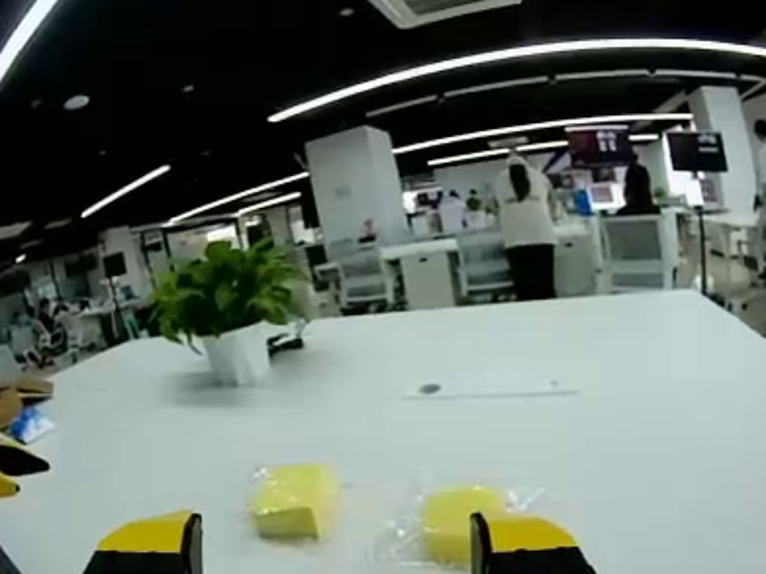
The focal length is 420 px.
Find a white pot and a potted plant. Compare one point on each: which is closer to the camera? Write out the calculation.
White pot: pixel (239, 361), depth ≈ 90.9 cm
Potted plant: pixel (218, 302), depth ≈ 80.7 cm
Depths: 80.7 < 90.9
Answer: potted plant
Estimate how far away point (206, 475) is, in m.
0.56
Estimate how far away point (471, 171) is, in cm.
576.5
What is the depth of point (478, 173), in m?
5.73
